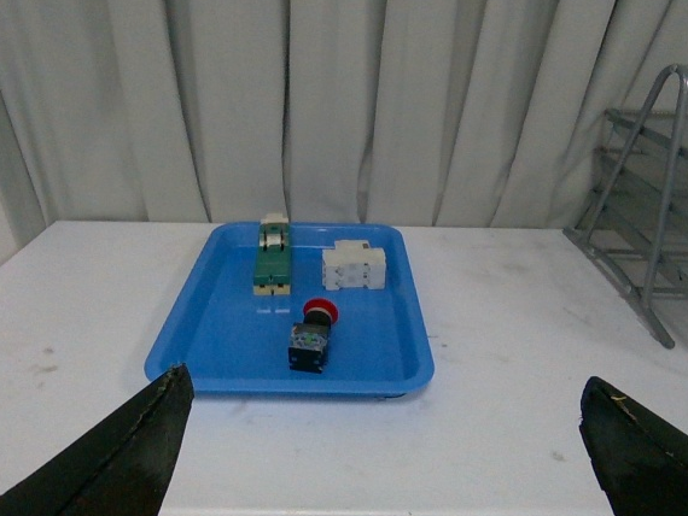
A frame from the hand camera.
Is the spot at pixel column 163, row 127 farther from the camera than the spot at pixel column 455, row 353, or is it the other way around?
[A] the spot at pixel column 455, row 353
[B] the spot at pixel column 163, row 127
B
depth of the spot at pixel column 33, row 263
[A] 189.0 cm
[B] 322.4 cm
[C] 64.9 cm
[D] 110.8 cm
C
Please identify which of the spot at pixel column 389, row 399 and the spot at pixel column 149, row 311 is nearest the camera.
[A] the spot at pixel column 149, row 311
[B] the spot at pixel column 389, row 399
B
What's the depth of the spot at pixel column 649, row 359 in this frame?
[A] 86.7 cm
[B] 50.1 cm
B
